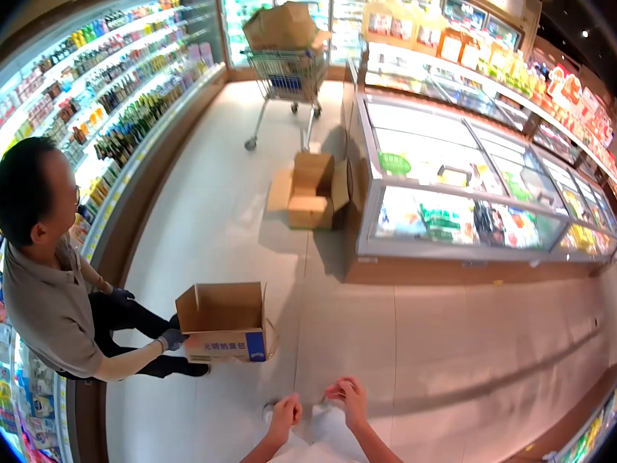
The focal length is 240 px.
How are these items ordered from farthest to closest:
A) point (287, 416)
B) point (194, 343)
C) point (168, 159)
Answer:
point (168, 159), point (194, 343), point (287, 416)

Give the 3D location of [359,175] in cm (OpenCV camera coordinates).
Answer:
(33.5, -36.7, 149.9)

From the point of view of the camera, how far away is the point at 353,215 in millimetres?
1428

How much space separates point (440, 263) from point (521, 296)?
4.160 ft

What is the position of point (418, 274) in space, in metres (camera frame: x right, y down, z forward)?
(0.632, 0.243, 1.243)

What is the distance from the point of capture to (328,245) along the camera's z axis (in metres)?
1.530

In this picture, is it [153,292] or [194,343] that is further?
[153,292]

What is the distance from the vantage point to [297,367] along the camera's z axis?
1.192 meters

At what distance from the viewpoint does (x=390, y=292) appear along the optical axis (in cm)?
141.0

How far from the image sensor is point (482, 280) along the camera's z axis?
1350mm

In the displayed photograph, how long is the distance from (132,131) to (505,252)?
3.022m

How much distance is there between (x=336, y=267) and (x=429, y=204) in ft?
2.287

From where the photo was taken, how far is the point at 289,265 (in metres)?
1.520

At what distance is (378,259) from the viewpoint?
3.754 ft

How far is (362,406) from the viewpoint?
1.229 feet

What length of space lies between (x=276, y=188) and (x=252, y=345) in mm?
1017

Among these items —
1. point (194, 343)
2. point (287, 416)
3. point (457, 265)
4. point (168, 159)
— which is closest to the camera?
point (287, 416)

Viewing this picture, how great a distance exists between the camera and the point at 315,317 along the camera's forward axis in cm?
136.0

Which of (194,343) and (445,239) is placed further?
(445,239)

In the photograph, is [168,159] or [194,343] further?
[168,159]

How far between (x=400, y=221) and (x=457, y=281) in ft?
2.556

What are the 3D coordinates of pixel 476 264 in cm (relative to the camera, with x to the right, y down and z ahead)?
(105.6, 20.3, 120.7)

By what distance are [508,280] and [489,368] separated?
2.437 feet
